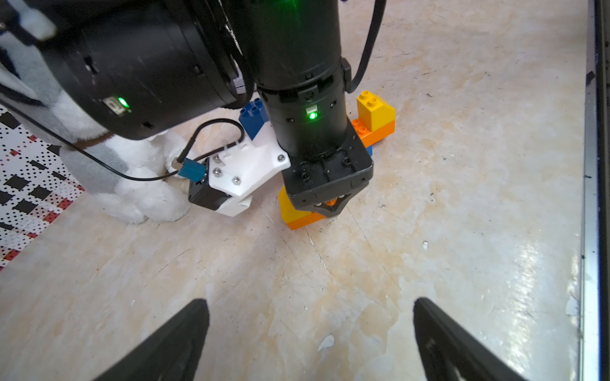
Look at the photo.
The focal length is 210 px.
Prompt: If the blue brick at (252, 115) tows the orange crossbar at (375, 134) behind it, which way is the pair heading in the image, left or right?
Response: left

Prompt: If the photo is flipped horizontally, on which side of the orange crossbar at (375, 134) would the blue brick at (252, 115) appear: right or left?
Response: right

